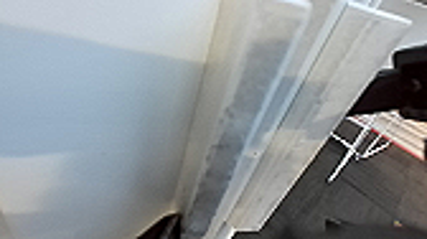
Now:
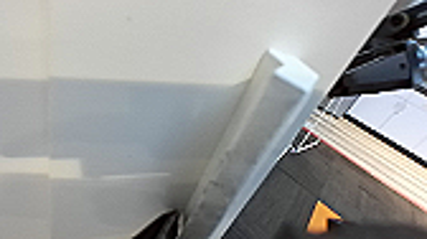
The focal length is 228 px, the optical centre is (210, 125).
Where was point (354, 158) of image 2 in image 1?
out of view
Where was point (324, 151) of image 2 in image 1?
[396, 155]
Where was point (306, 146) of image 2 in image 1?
[374, 150]
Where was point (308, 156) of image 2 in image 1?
[377, 162]
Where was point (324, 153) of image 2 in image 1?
[396, 158]
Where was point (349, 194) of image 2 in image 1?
out of view
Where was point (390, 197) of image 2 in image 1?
out of view
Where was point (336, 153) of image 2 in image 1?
[414, 158]
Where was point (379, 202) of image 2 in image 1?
out of view
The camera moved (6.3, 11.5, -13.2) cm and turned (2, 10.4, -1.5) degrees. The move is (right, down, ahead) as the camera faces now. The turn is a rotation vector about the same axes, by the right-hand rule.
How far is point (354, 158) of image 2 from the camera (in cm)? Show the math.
Match in image 1: out of view, so can't triangulate
Depth by eye ≈ 252.9 cm
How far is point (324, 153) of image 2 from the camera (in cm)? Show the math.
Match in image 1: (396, 158)
Lens distortion: small
Without the rotation = (396, 158) rotated by (-2, -10.4, 1.5) degrees = (335, 166)
Parallax in y = 166 - 153 = 13 px
Pixels from centre = 166 - 125 = 41 px
Depth = (focal length * move down - pixels from centre * move ahead) / parallax = (228 * 11.5 - 41 * (-13.2)) / 13 = (2622 - (-541.2)) / 13 = 3163.2 / 13 = 243.3 cm
